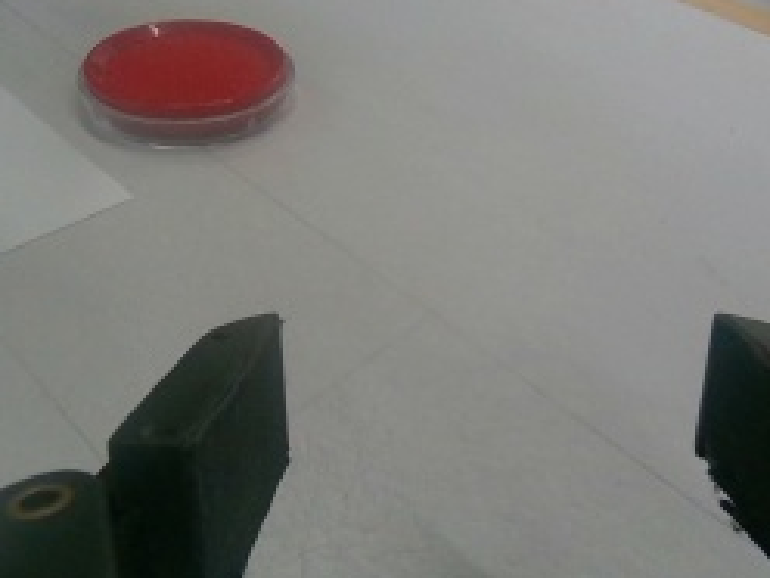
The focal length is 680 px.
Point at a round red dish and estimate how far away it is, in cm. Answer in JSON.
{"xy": [184, 82], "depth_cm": 25.1}
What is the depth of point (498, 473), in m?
0.162
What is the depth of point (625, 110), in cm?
29.4
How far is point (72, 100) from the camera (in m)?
0.259
